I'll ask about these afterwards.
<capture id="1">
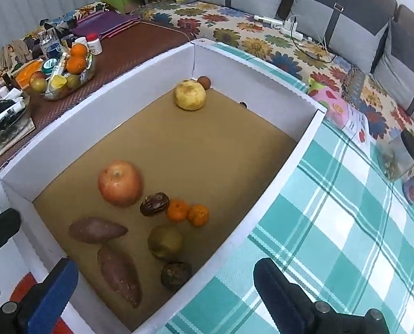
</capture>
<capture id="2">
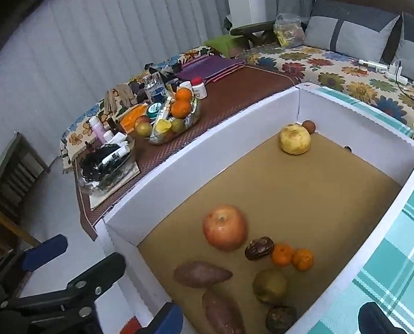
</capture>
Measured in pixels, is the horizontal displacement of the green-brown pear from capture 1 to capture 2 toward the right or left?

right

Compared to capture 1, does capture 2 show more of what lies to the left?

yes

